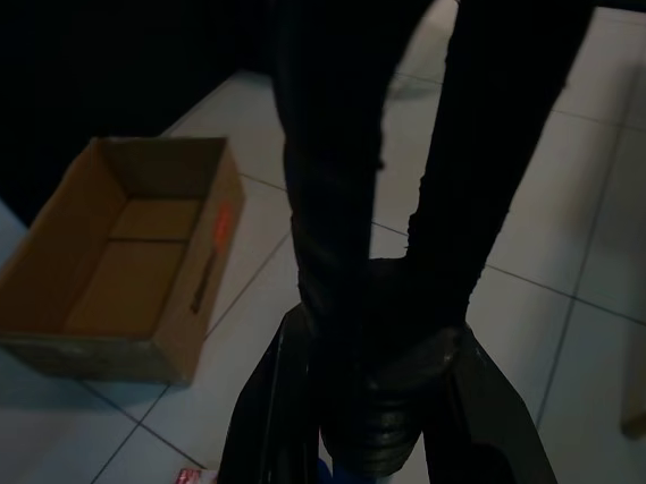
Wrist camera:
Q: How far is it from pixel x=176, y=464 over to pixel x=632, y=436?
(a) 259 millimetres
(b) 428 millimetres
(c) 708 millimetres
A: (c) 708 millimetres
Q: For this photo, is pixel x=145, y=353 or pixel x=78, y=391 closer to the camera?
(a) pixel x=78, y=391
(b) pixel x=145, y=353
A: (b) pixel x=145, y=353
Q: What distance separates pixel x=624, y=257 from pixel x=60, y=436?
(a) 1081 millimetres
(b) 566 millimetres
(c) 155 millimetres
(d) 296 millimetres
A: (a) 1081 millimetres
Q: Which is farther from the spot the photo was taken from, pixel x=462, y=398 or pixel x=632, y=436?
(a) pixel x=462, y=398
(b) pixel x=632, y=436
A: (b) pixel x=632, y=436
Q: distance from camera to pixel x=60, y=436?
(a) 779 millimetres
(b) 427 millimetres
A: (a) 779 millimetres
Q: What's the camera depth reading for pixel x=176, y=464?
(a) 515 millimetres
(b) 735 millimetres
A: (b) 735 millimetres
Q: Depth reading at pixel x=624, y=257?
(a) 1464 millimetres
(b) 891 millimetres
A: (b) 891 millimetres
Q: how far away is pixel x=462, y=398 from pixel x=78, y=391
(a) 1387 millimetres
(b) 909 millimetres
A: (b) 909 millimetres
